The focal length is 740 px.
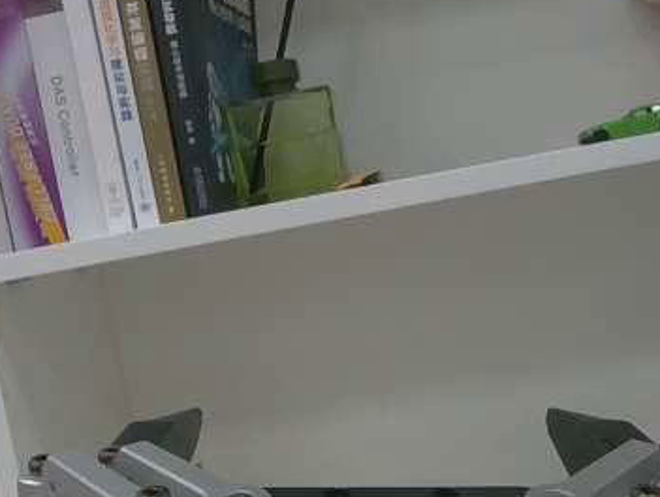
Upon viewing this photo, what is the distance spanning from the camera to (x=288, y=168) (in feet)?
1.982

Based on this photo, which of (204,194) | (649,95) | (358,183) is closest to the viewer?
(204,194)

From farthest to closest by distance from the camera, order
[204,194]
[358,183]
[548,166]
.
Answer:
[358,183] → [204,194] → [548,166]

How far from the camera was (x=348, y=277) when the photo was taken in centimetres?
72.8

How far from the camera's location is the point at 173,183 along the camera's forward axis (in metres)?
0.541

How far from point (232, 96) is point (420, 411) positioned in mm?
354

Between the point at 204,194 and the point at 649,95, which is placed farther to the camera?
the point at 649,95

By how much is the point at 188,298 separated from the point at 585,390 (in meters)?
0.402

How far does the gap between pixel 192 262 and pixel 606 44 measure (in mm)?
454

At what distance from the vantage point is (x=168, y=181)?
541 mm

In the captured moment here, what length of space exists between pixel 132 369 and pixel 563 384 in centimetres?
42.8

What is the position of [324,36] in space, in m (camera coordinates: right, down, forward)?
(-0.006, -0.205, 0.720)

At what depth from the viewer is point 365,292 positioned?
728 millimetres

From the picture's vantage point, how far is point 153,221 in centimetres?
54.3

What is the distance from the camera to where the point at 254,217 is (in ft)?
1.612

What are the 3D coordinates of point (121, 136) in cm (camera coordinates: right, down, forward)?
(-15.2, -8.2, 54.2)

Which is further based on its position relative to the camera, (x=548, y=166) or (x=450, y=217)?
(x=450, y=217)

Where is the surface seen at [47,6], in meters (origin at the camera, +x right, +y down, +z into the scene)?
(-0.229, -0.196, 0.602)

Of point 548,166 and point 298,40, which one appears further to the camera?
point 298,40

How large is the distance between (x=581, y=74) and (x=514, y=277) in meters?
0.207

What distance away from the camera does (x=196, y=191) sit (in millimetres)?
541

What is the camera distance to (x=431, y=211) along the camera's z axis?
722 mm

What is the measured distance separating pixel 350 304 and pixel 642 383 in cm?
29.8
